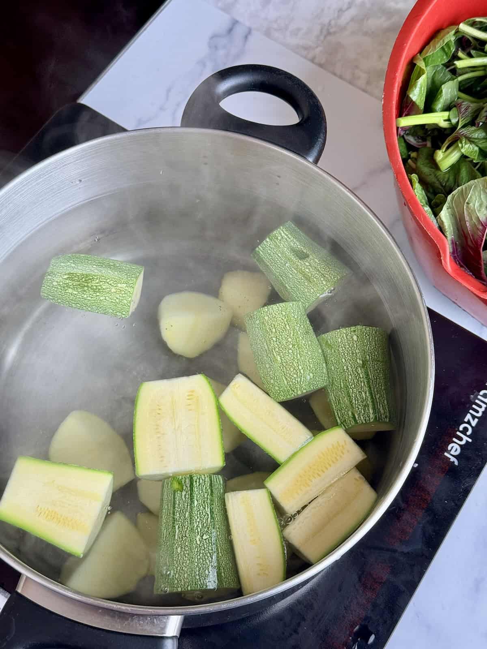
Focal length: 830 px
Would you mind estimating how wide the potato piece in water located at column 110, row 561 is? In inches, please. Return JSON.
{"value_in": 2.0}
width check, the halved zucchini piece located at column 194, row 537 vs 1 in: is it wider
Return JSON.
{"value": true}
Measure longest side of the halved zucchini piece located at column 194, row 537. In inches, please. Return JSON.
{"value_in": 2.7}
The black pot handle located at column 260, row 82 — how long is it? In inches, please. Return JSON.
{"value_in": 3.3}
